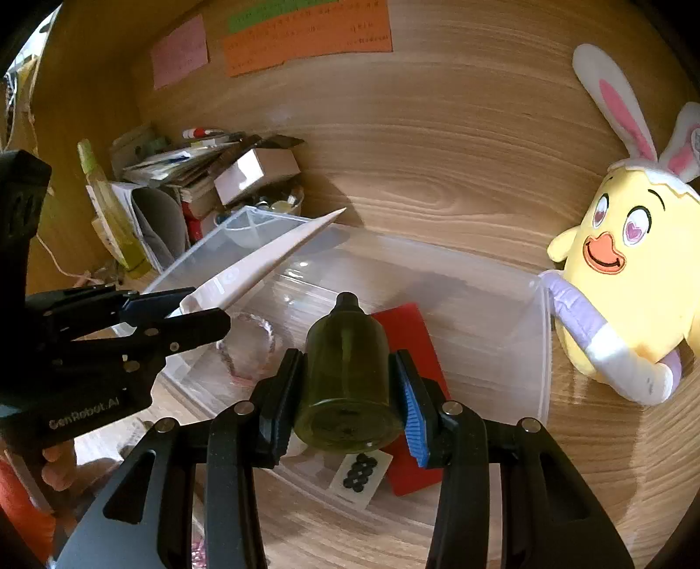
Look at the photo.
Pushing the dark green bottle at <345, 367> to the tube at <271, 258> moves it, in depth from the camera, farther
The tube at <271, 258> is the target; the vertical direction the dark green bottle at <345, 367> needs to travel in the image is up.
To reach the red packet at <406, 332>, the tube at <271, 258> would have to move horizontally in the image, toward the right.
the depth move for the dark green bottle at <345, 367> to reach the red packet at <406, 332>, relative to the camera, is farther
